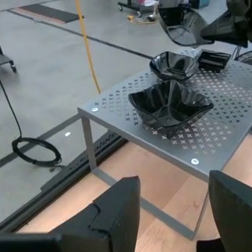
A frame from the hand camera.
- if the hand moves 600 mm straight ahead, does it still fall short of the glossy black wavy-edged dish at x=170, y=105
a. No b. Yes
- a
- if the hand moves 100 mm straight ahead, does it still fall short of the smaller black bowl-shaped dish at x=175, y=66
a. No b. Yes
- b
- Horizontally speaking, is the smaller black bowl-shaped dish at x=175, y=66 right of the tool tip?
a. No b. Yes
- b
